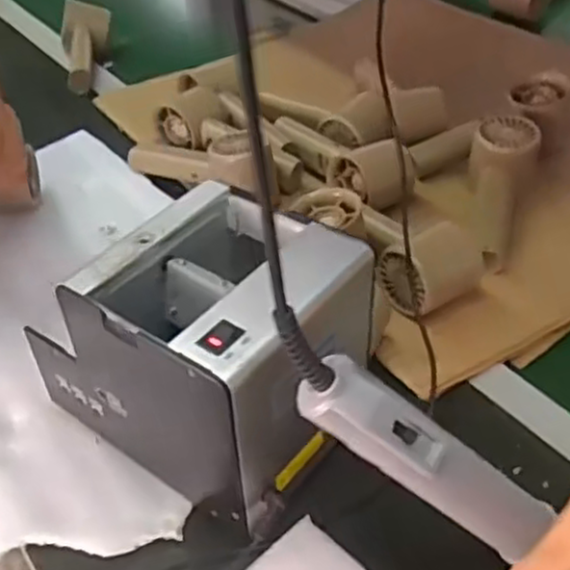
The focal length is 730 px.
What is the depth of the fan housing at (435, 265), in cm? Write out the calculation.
Endpoints: (384, 292), (479, 248)
Physical size ≈ 7.9 cm
Size in the image = √((479 - 384)² + (292 - 248)²) = 105 px
Distance = focal length × physical size / size in the image = 730 × 7.9 / 105 = 54.9 cm
